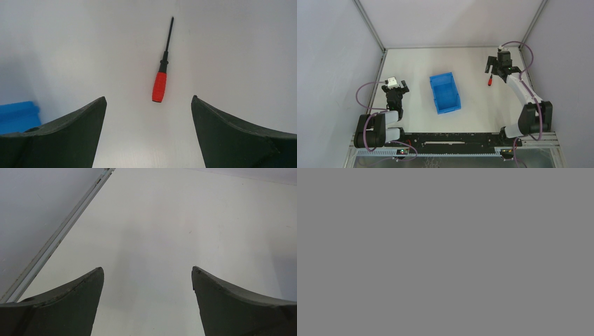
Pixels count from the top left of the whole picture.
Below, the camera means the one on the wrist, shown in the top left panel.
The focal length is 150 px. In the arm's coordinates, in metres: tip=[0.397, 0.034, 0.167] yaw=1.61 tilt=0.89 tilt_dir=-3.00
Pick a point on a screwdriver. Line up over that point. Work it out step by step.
Screwdriver: pixel (159, 87)
Spot straight below the gripper: (158, 91)
Gap right in the picture: about 0.002 m
Gap up in the picture: about 0.008 m
Picture right, in the arm's axes = (cos(yaw), sin(yaw)) = (cos(1.61), sin(1.61)) = (-0.039, 0.999)
Picture up, in the arm's axes = (-sin(yaw), cos(yaw)) = (-0.999, -0.039)
Move = gap right * picture right + gap up * picture up = 0.002 * (-0.039, 0.999) + 0.008 * (-0.999, -0.039) = (-0.008, 0.002) m
New position = tip + move = (0.397, 0.034) + (-0.008, 0.002) = (0.389, 0.036) m
Length of the move = sqrt((-0.008)^2 + 0.002^2) = 0.008 m
Lined up before the move (within 0.02 m)? 0.008 < 0.02, so yes
